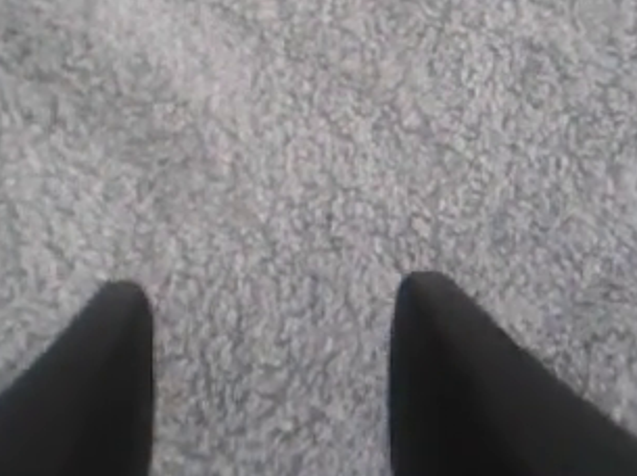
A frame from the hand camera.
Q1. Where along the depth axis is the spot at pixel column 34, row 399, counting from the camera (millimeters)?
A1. 88 millimeters

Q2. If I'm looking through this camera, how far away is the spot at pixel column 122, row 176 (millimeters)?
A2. 164 millimeters

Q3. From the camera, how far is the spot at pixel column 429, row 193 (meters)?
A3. 0.176 meters

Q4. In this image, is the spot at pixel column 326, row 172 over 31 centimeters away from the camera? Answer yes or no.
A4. No

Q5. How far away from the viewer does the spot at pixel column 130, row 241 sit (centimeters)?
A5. 16.3 centimeters

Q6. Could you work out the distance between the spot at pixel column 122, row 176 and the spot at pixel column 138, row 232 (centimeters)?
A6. 1.0 centimeters

